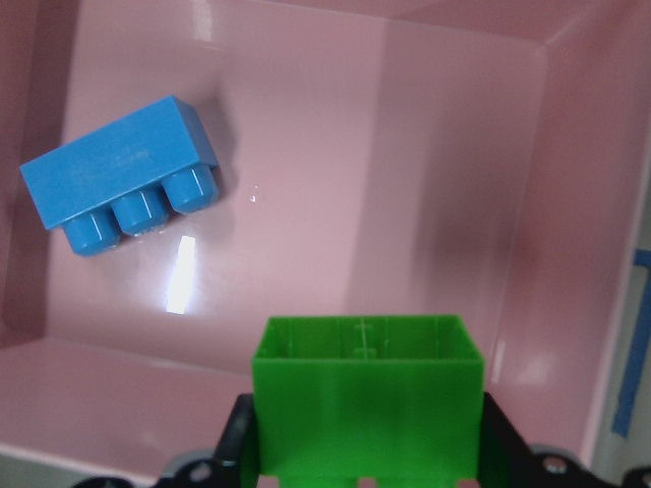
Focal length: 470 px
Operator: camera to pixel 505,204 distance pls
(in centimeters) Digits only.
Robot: 26.6
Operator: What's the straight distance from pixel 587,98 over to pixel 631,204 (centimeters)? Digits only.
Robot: 6.8
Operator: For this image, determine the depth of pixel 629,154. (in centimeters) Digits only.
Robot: 17.8
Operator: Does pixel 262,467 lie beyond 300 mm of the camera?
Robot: No.
